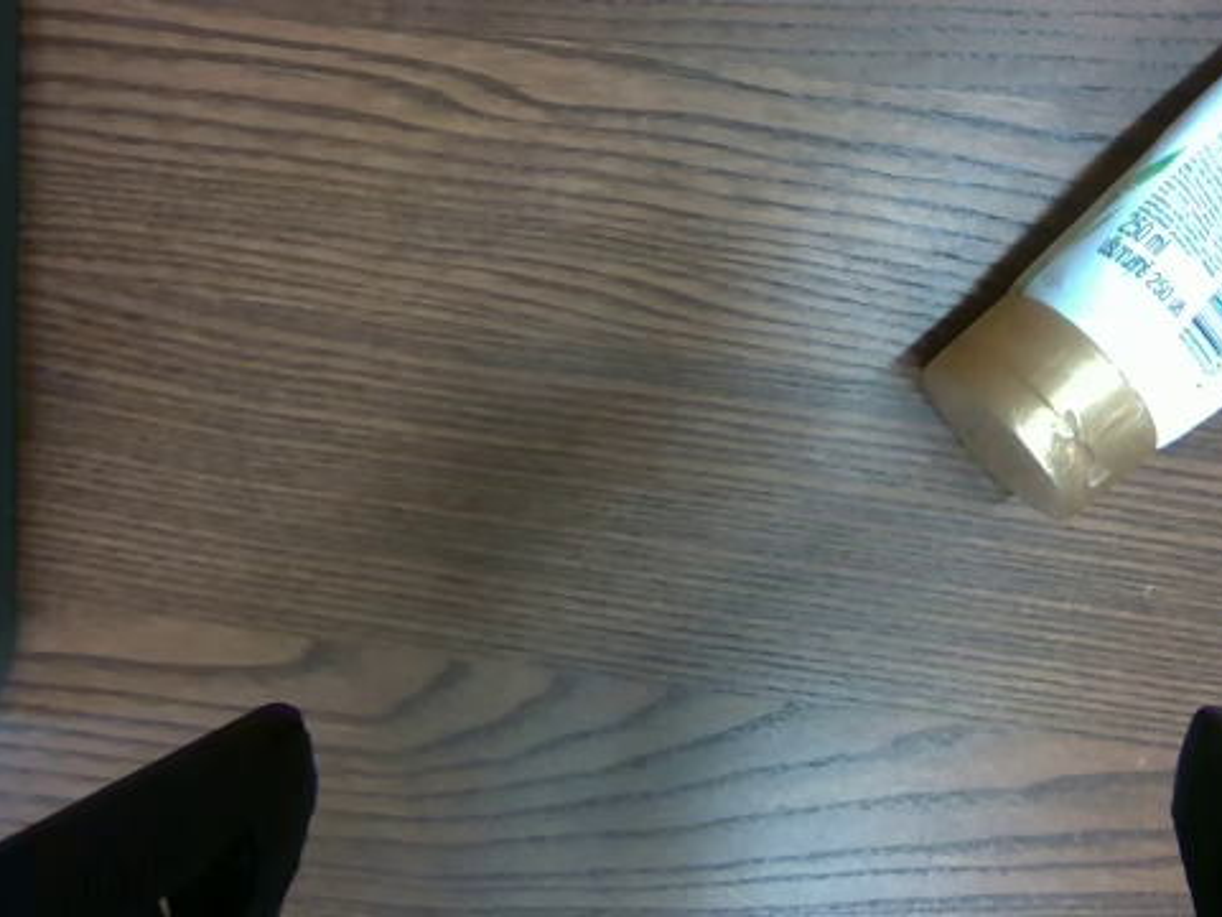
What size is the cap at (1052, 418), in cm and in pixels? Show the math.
Physical size ≈ 4.6 cm
Edge pixels: (971, 327), (1111, 485)
Apparent size = sqrt((1111 - 971)^2 + (485 - 327)^2) = 211 px
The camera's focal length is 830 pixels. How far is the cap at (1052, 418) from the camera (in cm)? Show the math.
Depth = focal length * physical size / apparent size = 830 * 4.6 / 211 = 18.1 cm
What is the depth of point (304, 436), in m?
0.223
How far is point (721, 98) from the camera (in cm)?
20.6
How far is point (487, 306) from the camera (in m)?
0.216
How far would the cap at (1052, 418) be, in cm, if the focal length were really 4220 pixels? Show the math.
Depth = focal length * physical size / apparent size = 4220 * 4.6 / 211 = 92.0 cm
